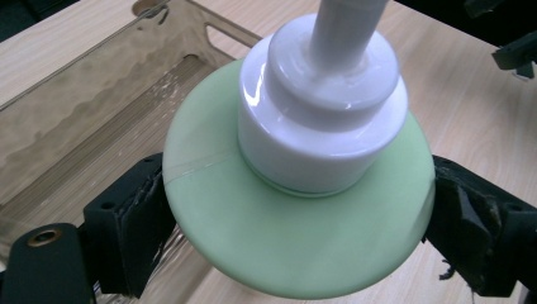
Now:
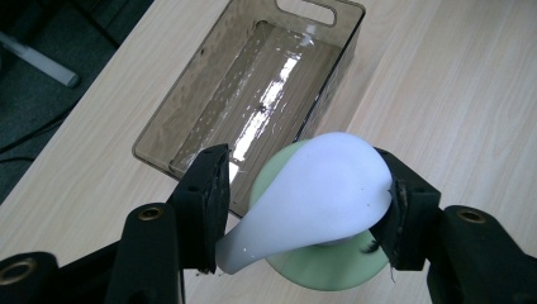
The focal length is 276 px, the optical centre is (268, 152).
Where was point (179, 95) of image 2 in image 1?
[27, 114]
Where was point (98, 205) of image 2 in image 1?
out of view
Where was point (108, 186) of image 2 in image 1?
out of view
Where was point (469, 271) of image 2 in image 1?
on the gripper
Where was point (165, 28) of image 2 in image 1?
[74, 34]
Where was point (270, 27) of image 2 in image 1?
[199, 64]
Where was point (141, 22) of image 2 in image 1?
[47, 20]
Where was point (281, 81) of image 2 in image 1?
hidden
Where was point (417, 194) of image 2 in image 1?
on the gripper
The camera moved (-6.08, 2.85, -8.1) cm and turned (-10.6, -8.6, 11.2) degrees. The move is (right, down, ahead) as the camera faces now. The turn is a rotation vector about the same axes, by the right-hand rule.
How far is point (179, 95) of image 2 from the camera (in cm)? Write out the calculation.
Match in image 1: (27, 114)
Lens distortion: small
Corrected for the turn = (27, 114) rotated by (10.6, 8.6, -11.2) degrees = (80, 108)
Parallax in x = 80 - 179 = -99 px
Pixels from centre = 80 - 268 = -188 px
Depth = (focal length · move right - pixels from centre · move ahead) / parallax = (276 · (-6.08) - (-188) · (-8.1)) / (-99) = (-1678.08 - 1522.8) / (-99) = -3200.88 / (-99) = 32.3 cm
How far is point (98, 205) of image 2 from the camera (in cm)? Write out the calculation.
Match in image 1: out of view, so can't triangulate
Estimated depth ≈ 36.4 cm
